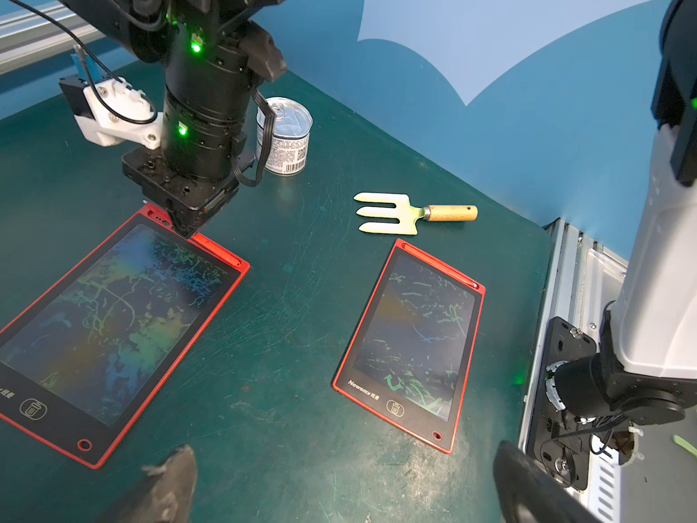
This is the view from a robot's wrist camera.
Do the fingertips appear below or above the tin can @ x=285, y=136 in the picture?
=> below
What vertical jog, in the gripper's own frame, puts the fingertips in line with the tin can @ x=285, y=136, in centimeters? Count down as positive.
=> -6.8
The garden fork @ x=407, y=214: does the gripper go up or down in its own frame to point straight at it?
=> down
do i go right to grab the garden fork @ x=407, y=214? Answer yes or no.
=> yes
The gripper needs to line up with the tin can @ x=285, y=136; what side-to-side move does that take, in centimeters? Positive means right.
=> -7.4
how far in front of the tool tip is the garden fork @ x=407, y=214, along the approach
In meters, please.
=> 0.377
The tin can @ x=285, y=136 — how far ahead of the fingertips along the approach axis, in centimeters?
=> 35.3
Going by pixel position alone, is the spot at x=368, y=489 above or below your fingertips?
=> below
